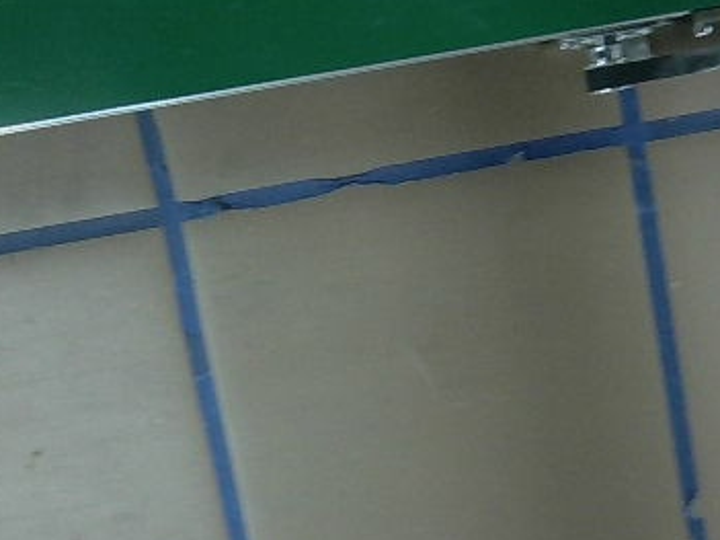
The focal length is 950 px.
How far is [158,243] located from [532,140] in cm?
19.8

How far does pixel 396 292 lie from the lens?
49.1cm

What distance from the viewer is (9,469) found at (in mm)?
517

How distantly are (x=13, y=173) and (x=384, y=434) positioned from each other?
0.232m

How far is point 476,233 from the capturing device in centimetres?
48.4

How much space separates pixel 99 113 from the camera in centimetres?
41.5

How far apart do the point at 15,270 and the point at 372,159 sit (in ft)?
0.630

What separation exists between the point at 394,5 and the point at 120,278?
8.08 inches

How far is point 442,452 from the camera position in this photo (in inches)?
19.79

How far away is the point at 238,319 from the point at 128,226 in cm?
7.3

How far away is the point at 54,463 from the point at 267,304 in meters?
0.142

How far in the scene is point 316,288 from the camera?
19.39 inches

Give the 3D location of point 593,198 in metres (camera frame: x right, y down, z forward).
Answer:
(0.119, -0.037, 0.478)

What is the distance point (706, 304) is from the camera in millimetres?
483

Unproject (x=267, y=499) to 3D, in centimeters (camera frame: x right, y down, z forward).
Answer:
(-4.9, 12.2, 51.2)

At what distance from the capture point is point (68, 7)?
0.409 m

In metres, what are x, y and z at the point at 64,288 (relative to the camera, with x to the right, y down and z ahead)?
(-0.152, 0.009, 0.500)

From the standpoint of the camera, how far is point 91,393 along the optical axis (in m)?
0.508
